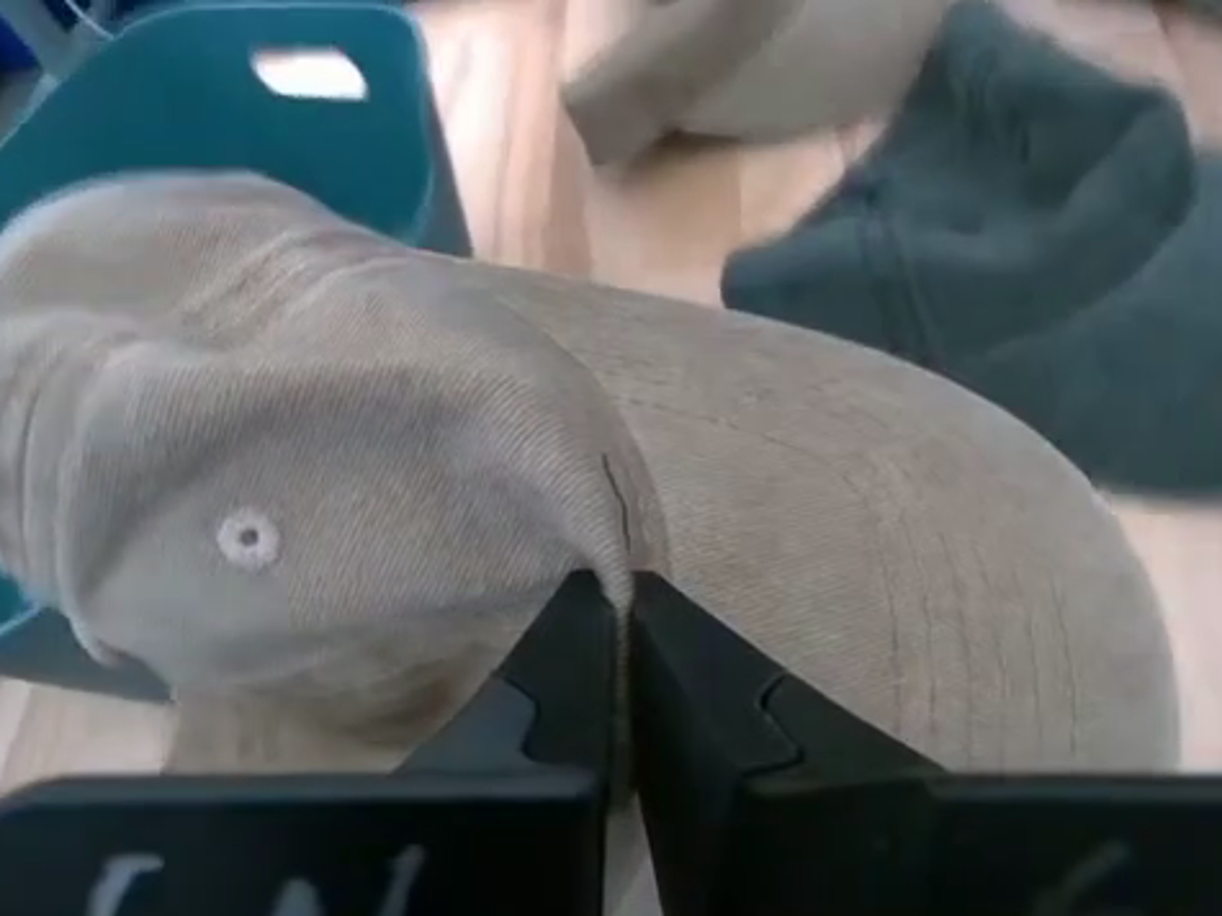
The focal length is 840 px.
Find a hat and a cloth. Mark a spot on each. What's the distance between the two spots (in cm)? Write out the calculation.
Hat: at (726, 68), depth ~ 37.5 cm
Cloth: at (1097, 268), depth ~ 26.1 cm
Difference across the image ~ 15.0 cm
Depth difference = 37.5 - 26.1 = 11.4 cm
Total distance = sqrt(difference across the image**2 + depth difference**2) = sqrt(15.0**2 + 11.4**2) = 18.8 cm
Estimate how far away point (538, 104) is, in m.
0.46
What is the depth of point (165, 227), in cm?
13.7
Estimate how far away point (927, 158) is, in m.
0.35
